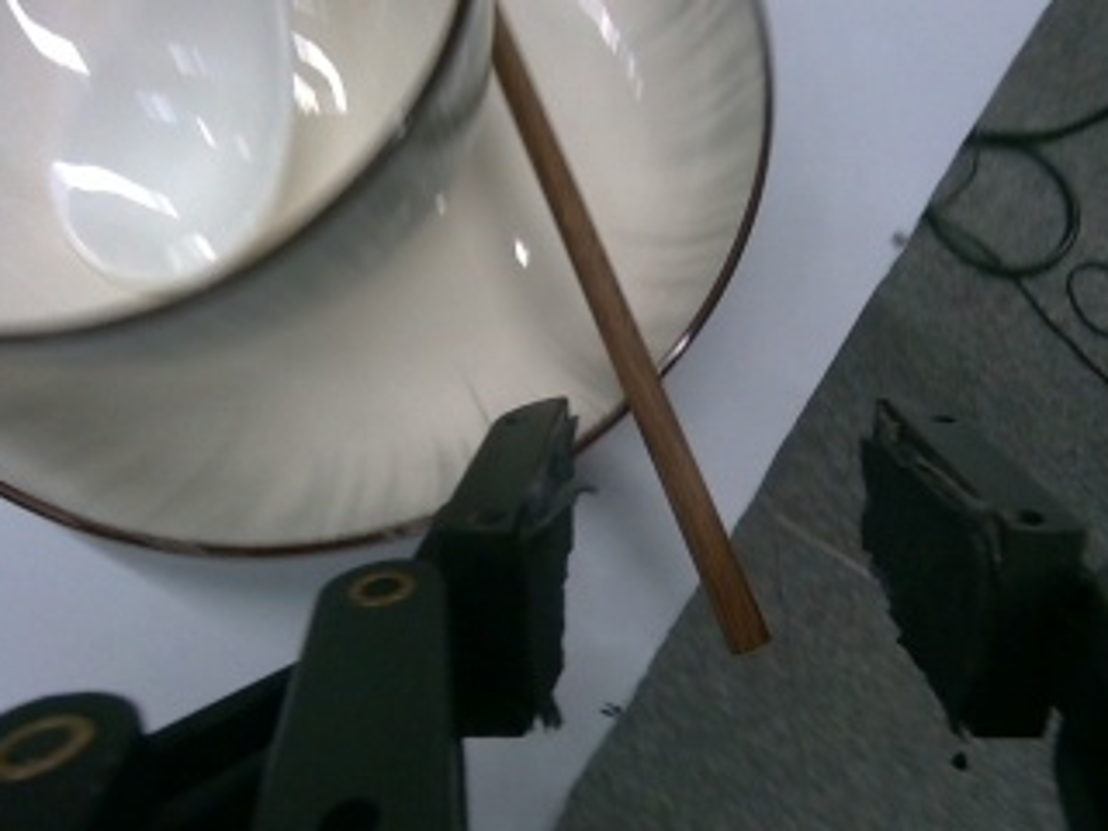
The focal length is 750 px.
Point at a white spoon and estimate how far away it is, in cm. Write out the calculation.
Location: (174, 136)
Edge pixels: (60, 145), (289, 145)
Size in pixels = 289 - 60 = 229 px
Actual size ≈ 4.3 cm
Distance = focal length * actual size / size in pixels = 750 * 4.3 / 229 = 14.1 cm
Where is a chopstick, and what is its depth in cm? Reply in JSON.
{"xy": [645, 406], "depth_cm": 12.8}
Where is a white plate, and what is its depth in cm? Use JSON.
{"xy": [192, 431], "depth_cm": 14.4}
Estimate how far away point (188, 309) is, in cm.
9.7
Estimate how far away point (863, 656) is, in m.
0.807
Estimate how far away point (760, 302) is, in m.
0.176
